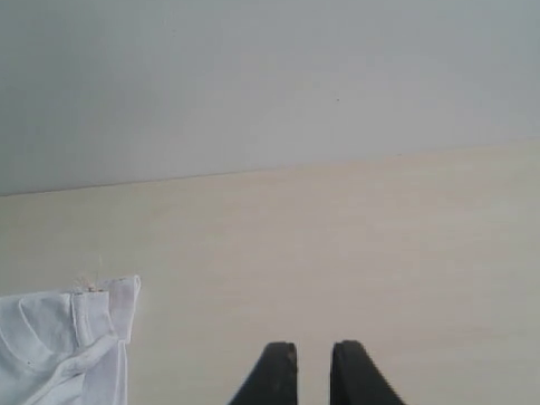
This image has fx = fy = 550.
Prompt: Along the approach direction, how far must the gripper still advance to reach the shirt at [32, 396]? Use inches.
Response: 6.8 in more.

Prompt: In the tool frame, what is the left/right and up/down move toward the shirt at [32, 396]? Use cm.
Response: It's 16.2 cm left and 13.1 cm down in the gripper's frame.

